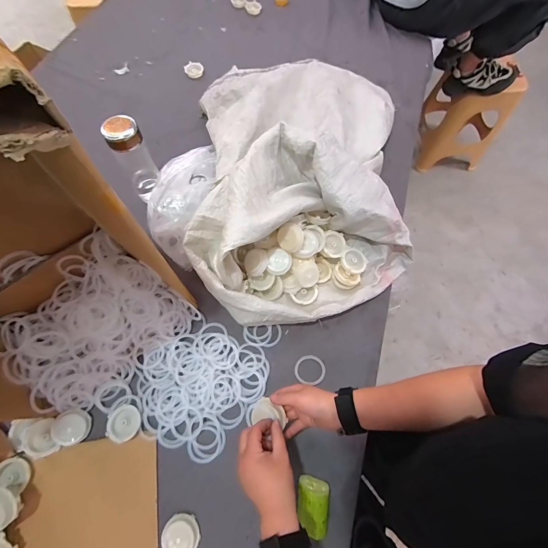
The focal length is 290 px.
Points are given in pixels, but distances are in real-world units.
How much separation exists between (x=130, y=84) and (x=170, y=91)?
0.131 metres

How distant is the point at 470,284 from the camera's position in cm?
148.1

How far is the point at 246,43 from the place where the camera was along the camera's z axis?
1039 mm

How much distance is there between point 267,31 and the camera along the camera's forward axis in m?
1.071

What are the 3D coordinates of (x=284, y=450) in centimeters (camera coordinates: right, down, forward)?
(1.4, 24.4, 40.4)

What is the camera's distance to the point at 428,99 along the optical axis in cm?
173.2

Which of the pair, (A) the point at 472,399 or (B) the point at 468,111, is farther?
(B) the point at 468,111

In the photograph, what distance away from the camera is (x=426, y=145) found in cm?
169.1

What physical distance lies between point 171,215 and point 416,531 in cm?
59.5

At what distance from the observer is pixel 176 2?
1087mm

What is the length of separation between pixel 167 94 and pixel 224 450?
97.6 centimetres

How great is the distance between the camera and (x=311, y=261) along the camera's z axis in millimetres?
610

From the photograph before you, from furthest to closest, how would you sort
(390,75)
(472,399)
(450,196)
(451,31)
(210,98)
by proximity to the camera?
(450,196), (451,31), (390,75), (210,98), (472,399)

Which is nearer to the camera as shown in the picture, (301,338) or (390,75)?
(301,338)

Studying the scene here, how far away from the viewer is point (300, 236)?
571 mm

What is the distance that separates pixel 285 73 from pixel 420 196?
1158 mm

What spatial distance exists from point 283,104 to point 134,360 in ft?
2.286

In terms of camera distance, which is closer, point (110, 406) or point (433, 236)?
point (110, 406)

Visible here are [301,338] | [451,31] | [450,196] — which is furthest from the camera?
[450,196]

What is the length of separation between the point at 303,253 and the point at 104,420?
48.6cm

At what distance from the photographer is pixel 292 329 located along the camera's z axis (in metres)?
0.610

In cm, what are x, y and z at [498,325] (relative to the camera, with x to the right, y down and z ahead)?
(108.5, 25.0, 141.0)

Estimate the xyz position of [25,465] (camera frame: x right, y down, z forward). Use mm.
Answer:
(-420, 324, 495)
